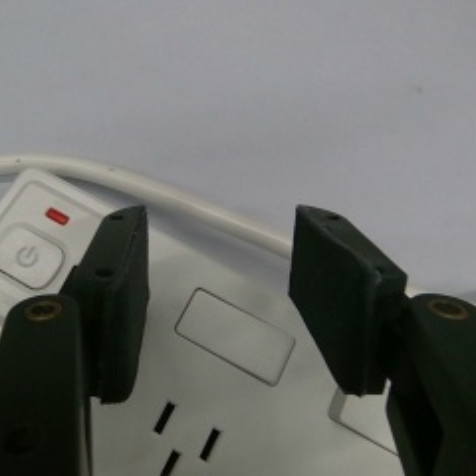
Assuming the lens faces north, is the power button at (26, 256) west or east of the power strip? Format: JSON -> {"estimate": "west"}
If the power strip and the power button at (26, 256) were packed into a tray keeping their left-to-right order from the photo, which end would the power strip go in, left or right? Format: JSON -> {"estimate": "right"}
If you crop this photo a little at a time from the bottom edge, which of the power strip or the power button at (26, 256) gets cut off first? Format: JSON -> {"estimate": "the power strip"}
